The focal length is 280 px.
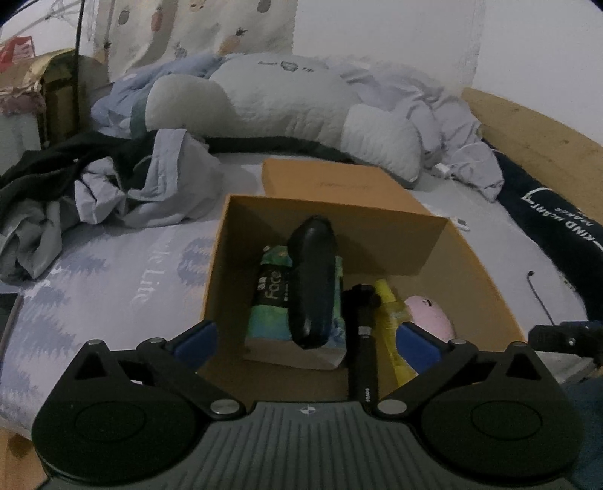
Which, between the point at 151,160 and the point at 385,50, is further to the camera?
the point at 385,50

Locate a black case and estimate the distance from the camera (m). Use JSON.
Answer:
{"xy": [313, 283], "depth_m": 0.254}

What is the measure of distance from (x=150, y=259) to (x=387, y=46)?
4.906 feet

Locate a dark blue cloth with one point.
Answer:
(558, 226)

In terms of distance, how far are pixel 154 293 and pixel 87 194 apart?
0.235m

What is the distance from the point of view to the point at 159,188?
0.395 m

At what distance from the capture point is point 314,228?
29.8cm

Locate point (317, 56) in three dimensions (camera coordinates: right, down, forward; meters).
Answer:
(0.037, -0.982, 1.120)

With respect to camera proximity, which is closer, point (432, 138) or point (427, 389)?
point (427, 389)

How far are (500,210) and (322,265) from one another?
82.1 centimetres

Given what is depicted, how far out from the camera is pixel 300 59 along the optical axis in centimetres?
73.0

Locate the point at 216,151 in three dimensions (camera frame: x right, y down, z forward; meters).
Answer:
(-0.255, -0.289, 0.701)

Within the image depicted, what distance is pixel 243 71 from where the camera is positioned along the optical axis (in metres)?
0.630

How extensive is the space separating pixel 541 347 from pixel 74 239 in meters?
0.620

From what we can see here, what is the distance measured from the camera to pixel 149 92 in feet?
1.462

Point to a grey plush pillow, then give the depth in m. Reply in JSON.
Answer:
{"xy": [283, 102], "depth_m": 0.647}

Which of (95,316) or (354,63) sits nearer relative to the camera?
(95,316)

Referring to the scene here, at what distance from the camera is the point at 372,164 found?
722 millimetres

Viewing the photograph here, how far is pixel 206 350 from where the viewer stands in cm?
11.6

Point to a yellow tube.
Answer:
(392, 324)

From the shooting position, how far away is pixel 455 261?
34.1 centimetres

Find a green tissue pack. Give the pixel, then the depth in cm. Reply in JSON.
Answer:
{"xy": [271, 298], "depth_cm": 28.1}

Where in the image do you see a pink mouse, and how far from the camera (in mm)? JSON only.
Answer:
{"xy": [430, 313], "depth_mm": 333}
